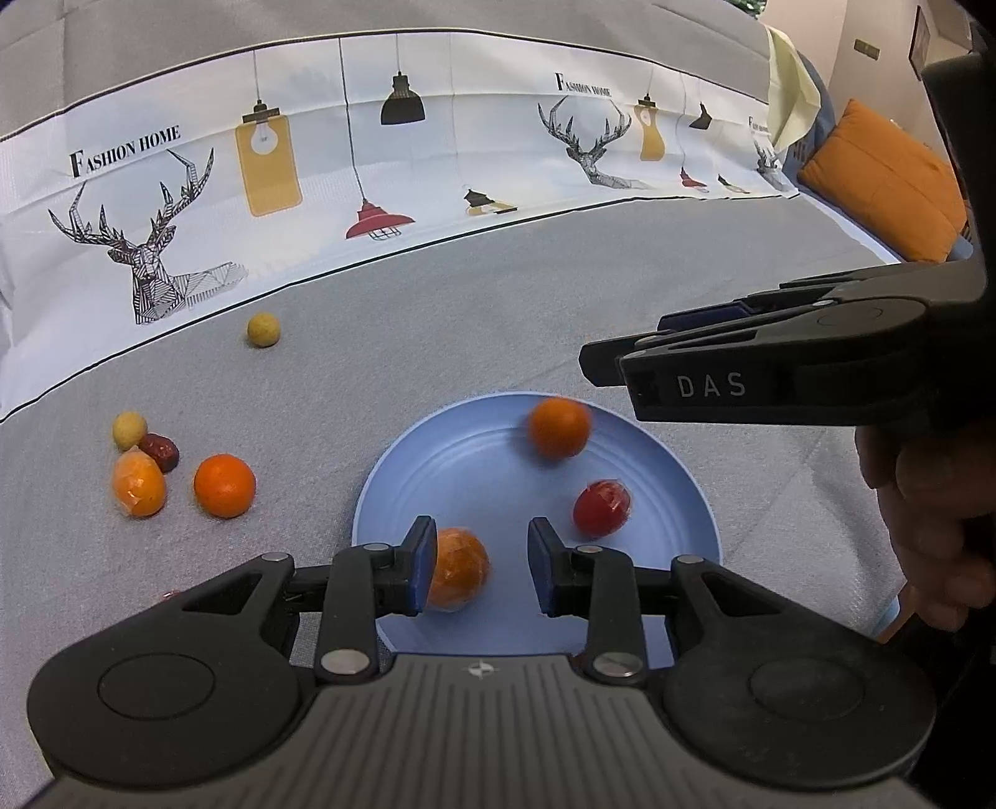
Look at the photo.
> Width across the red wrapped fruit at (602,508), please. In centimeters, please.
3.6 cm.
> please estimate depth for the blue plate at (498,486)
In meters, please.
0.270 m.
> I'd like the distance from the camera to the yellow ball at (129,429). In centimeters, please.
24.4 cm.
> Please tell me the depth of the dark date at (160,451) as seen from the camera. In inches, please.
9.5 in.
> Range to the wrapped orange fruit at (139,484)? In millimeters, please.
213 mm.
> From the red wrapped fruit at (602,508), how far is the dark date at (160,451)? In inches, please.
10.7 in.
